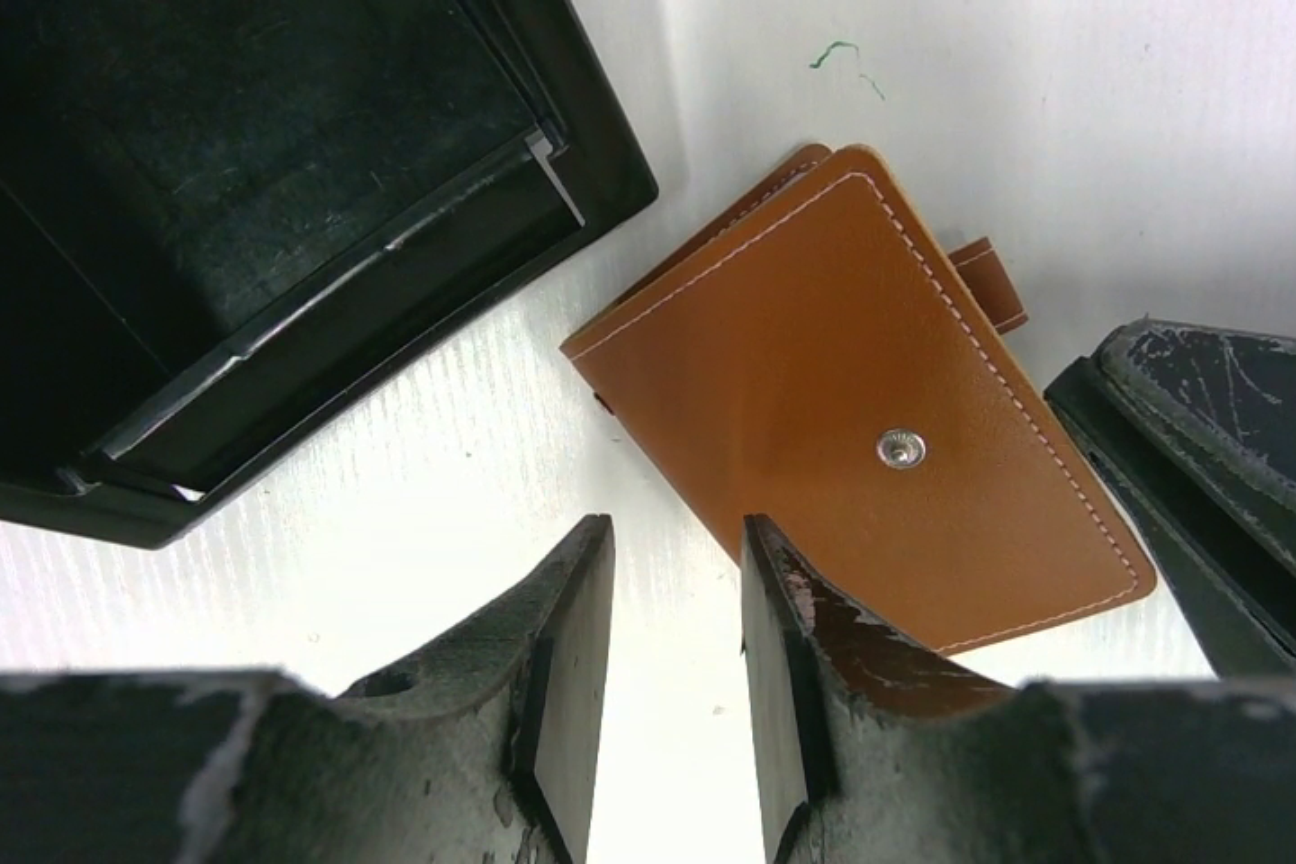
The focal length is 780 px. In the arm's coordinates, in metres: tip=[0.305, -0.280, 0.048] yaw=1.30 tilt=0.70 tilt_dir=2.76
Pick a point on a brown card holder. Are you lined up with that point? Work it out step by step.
Brown card holder: at (803, 341)
Going straight down, the gripper lands at: (661, 481)
Gap right in the image ≈ 0.021 m
Gap up in the image ≈ 0.036 m
Image right, in the arm's axes = (cos(yaw), sin(yaw)) = (cos(1.30), sin(1.30)) = (0.267, 0.964)
Image up, in the arm's axes = (-sin(yaw), cos(yaw)) = (-0.964, 0.267)
Move = gap right * image right + gap up * image up = 0.021 * (0.267, 0.964) + 0.036 * (-0.964, 0.267) = (-0.029, 0.030) m
Target = tip + move = (0.305, -0.280) + (-0.029, 0.030) = (0.276, -0.250) m
Distance to move = sqrt((-0.029)^2 + 0.030^2) = 0.042 m
Lined up (within 0.02 m)? 0.042 >= 0.02, so no
